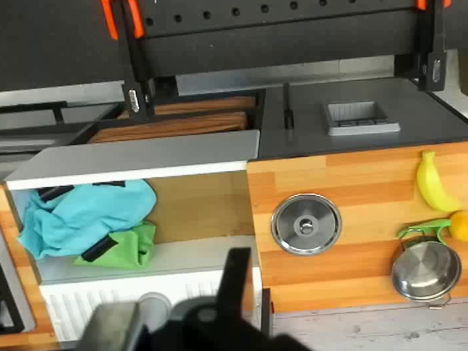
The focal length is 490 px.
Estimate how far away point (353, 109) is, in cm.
88.1
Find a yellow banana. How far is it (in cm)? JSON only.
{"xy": [443, 202], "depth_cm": 64.7}
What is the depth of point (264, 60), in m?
0.568
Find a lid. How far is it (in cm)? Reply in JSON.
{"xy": [305, 217], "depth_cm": 67.6}
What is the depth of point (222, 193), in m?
0.759
